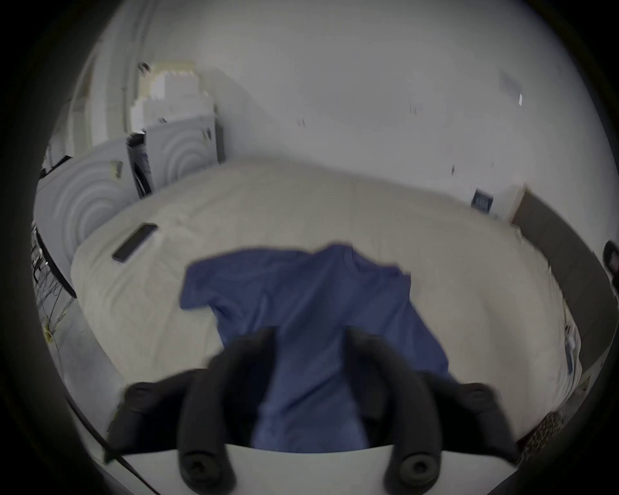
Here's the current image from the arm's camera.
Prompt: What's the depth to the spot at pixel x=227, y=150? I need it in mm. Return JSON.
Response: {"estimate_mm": 1184}

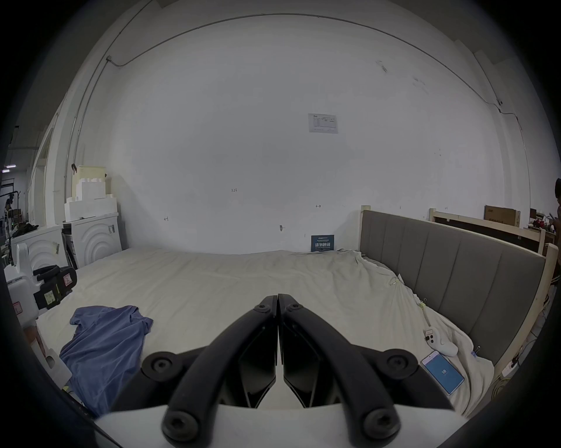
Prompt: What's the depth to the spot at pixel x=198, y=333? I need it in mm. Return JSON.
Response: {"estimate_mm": 394}

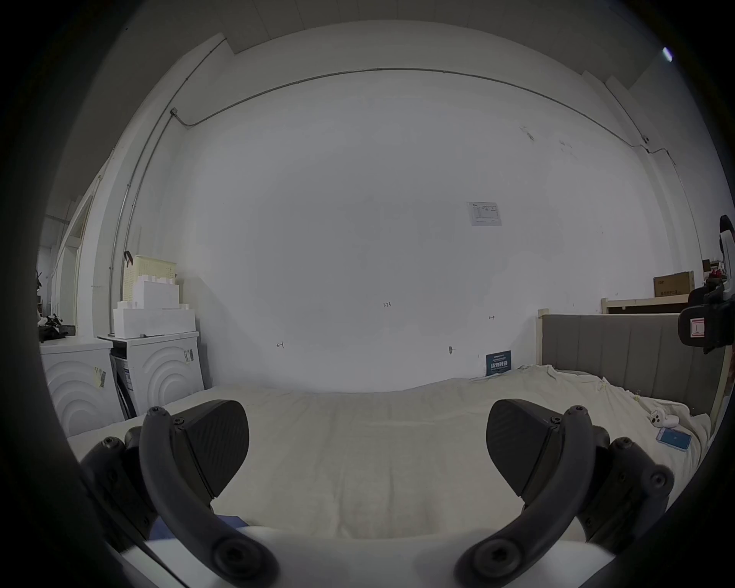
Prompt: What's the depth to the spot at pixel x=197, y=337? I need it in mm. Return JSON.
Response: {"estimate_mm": 1244}

